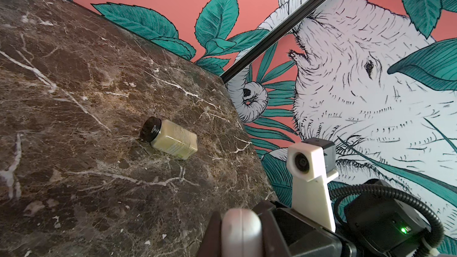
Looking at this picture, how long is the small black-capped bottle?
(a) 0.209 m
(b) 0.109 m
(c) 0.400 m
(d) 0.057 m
b
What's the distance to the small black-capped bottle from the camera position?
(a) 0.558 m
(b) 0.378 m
b
